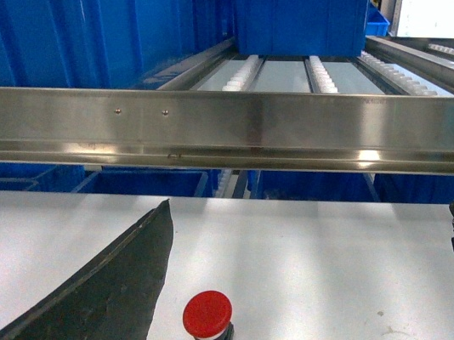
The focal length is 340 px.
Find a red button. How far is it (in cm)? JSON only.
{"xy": [207, 315], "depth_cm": 25.5}
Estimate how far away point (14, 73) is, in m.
0.393
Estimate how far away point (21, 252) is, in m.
0.404
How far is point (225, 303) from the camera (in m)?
0.265
